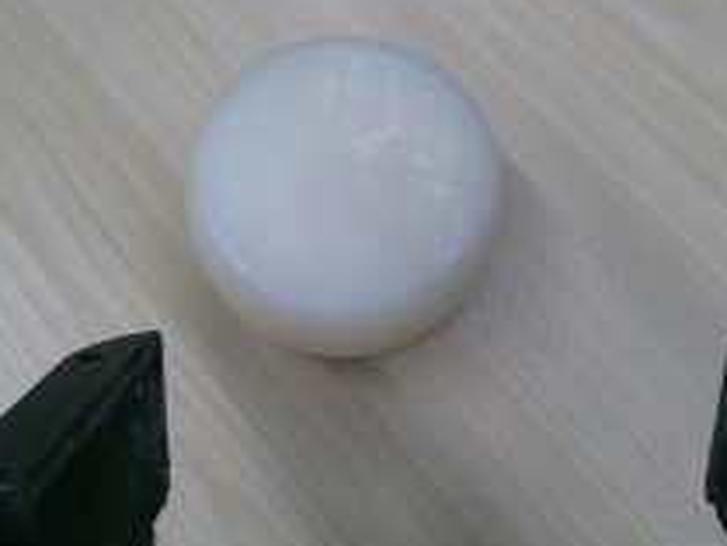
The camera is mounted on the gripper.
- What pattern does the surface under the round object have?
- Streaky wood grain
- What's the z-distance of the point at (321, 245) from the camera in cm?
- The point at (321, 245) sits about 15 centimeters away.
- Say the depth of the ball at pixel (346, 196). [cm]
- The depth is 15 centimeters.
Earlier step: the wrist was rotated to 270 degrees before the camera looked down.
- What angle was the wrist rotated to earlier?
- The wrist was rotated to 270 degrees.
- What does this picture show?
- A smooth, round, off-white object rests on a light wood-grain surface, with black gripper parts at the edges of the view.
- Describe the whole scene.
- A rounded white object with a flattish, slightly shiny top sits on a pale surface with diagonal wood grain. Black gripper parts show at the lower left and the right edge. Nothing else is on the visible part of the surface.
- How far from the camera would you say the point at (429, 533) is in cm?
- The camera is 16 centimeters from the point at (429, 533).
